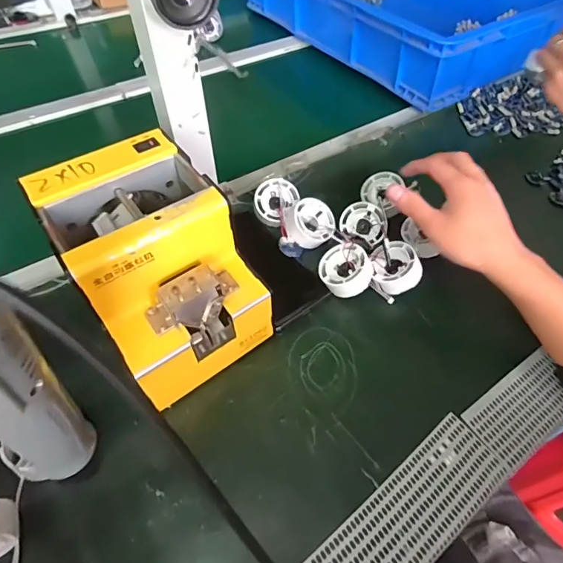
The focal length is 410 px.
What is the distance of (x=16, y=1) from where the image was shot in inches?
39.64

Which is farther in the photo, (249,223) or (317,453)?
(249,223)

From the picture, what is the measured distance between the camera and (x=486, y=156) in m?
0.590

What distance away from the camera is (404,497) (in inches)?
13.10

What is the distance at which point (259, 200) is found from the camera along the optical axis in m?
0.490

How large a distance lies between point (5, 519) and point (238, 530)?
0.163m

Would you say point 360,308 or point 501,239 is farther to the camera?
point 360,308

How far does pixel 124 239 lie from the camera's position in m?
0.307

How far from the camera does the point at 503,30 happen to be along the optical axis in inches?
23.53

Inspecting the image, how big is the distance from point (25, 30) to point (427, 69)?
0.820 metres

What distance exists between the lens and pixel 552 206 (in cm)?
53.2

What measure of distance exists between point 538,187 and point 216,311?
1.608 feet

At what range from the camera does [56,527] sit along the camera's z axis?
1.122 ft

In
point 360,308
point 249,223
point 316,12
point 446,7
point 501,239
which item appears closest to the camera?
point 501,239

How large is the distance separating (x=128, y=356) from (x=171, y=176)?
0.165 meters

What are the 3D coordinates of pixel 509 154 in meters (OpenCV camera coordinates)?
(0.343, -0.192, 0.580)

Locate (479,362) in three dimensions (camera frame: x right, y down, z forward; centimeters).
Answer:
(21.4, 8.6, 43.9)

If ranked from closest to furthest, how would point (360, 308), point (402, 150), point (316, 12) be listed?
point (360, 308)
point (402, 150)
point (316, 12)

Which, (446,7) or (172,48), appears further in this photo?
(446,7)

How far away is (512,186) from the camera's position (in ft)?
1.885

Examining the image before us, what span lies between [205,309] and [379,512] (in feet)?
0.674

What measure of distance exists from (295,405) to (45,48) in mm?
954

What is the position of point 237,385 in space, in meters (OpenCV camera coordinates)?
(-0.039, 0.094, 0.395)
